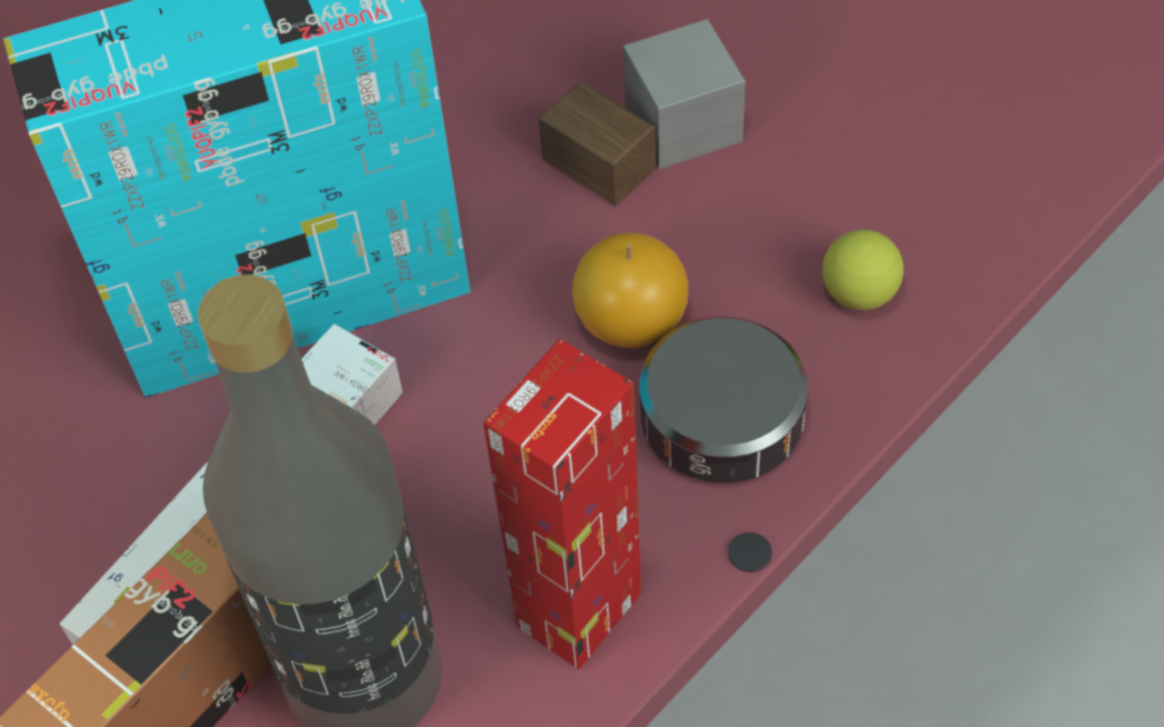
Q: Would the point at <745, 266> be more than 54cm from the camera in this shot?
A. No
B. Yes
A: B
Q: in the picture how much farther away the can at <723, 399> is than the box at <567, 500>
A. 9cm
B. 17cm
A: B
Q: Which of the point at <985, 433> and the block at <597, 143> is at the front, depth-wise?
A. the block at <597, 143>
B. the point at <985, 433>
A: A
